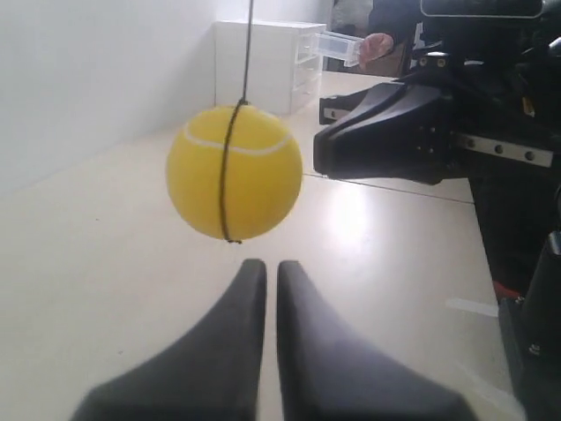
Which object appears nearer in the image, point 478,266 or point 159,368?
point 159,368

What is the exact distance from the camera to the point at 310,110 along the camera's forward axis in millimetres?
1190

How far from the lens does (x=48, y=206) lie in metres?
0.644

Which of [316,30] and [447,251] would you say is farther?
[316,30]

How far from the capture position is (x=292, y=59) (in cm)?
106.1

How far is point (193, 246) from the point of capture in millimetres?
561

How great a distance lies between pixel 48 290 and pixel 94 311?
69 mm

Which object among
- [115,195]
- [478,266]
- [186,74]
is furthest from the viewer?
[186,74]

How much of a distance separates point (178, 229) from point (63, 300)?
6.87 inches

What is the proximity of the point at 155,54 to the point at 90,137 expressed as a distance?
0.233 metres

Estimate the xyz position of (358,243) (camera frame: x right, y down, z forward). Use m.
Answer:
(0.105, 0.044, 0.586)

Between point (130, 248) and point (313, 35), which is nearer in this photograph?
point (130, 248)

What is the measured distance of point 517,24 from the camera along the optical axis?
0.744 ft

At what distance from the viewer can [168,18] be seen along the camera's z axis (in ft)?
2.943

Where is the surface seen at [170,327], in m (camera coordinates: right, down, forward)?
(-0.107, 0.114, 0.432)

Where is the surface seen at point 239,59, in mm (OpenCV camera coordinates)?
(-106, -391, 1109)

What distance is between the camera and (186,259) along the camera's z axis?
1.760 feet

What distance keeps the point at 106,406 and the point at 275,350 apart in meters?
0.373

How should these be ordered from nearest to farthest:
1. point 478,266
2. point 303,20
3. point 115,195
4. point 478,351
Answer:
point 478,351
point 478,266
point 115,195
point 303,20

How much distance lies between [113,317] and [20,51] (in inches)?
16.70

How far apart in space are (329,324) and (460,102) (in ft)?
0.656

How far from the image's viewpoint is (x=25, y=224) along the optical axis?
598mm

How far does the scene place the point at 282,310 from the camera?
0.096 metres
